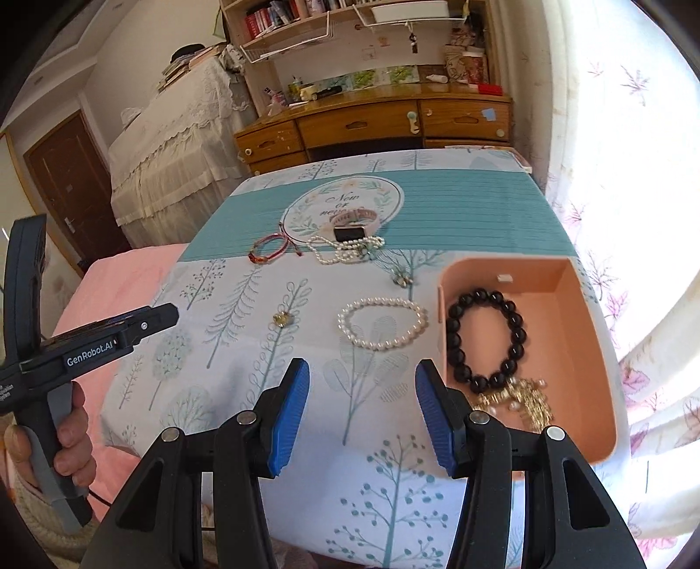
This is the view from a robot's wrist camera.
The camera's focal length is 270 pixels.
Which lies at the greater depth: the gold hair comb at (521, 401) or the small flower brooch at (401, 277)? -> small flower brooch
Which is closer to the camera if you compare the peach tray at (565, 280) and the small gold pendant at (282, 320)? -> peach tray
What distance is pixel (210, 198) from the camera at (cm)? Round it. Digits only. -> 118
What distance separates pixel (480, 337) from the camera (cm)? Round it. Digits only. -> 22
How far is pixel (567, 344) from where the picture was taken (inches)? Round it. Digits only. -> 7
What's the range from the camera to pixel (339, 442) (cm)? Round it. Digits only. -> 19
